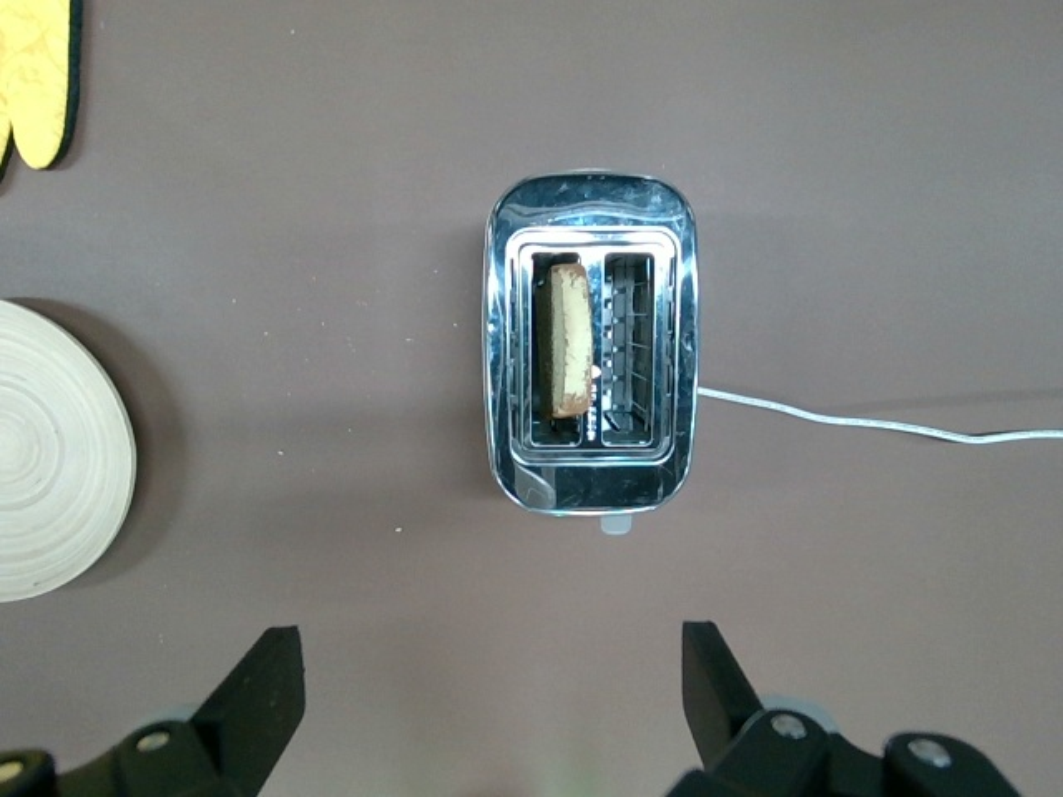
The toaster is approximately 15.2 cm in width.
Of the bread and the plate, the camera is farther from the plate.
